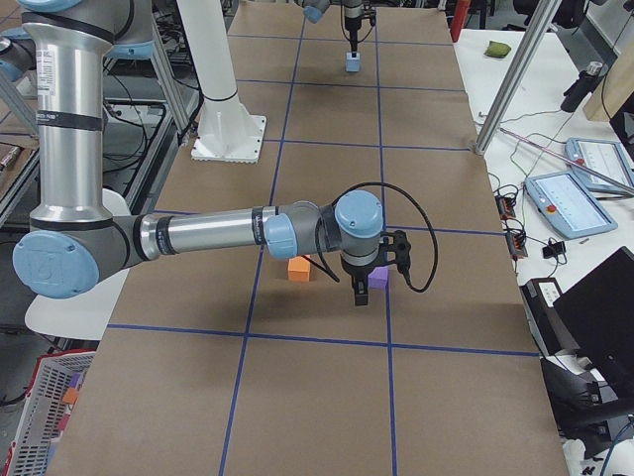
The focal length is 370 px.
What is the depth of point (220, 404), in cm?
92.1
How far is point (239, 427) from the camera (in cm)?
89.1
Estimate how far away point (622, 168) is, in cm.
152.6
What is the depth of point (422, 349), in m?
1.001
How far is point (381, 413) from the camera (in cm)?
91.0
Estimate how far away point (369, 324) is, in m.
1.041
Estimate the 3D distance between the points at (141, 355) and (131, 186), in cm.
160.3
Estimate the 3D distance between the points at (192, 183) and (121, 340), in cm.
58.8
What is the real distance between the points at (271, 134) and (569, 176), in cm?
121.2
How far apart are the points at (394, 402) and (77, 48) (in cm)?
96.7
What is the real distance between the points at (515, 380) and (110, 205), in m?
1.487
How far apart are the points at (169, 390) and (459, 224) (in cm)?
100.9
